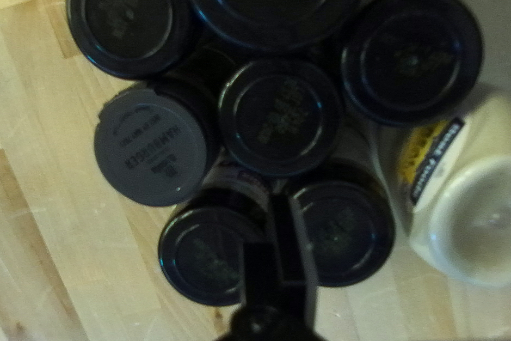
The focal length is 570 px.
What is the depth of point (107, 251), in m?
0.349
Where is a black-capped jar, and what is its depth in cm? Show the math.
Pixel: (413, 50)
Edges: (343, 49), (481, 64)
Size in the image = sqrt((481 - 343)**2 + (64 - 49)**2) = 139 px
True size ~ 4.3 cm
Depth = focal length * true size / size in the image = 570 * 4.3 / 139 = 17.6 cm
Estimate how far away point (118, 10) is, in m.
0.187
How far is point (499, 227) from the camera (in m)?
0.169
